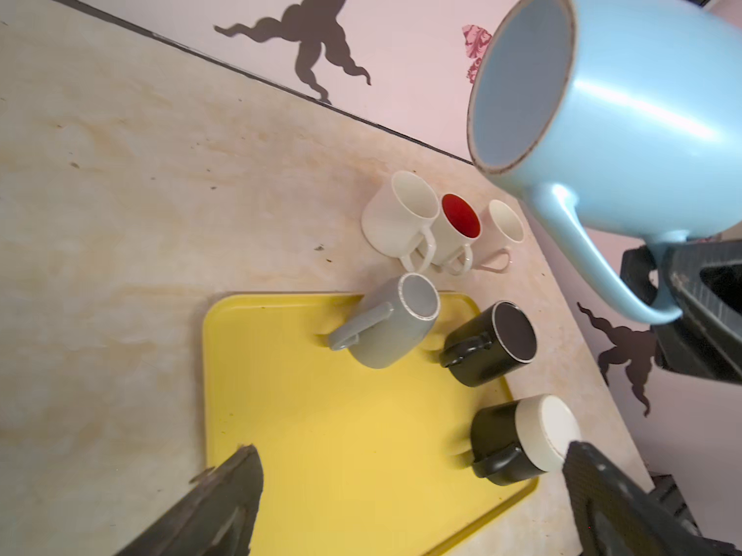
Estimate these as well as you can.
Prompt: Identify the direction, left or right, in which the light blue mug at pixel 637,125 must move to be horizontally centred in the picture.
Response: Left

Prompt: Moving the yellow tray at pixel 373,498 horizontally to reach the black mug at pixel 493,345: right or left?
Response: Right

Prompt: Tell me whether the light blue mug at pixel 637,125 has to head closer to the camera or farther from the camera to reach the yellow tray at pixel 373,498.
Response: Farther

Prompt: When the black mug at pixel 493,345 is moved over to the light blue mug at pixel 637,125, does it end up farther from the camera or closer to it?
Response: Closer

